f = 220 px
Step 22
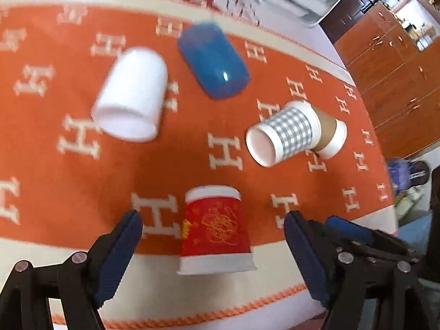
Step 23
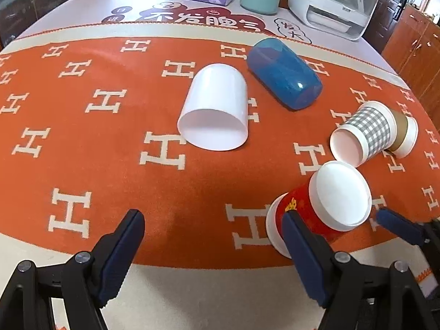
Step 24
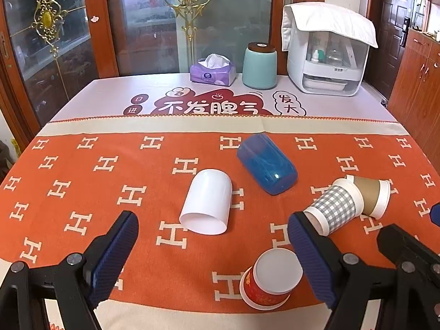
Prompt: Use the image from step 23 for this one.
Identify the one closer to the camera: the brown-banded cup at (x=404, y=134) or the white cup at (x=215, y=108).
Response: the white cup

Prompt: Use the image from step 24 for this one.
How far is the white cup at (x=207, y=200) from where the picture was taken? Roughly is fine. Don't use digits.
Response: three hundred fourteen millimetres

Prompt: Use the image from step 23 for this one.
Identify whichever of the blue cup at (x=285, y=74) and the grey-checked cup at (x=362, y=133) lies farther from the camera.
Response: the blue cup

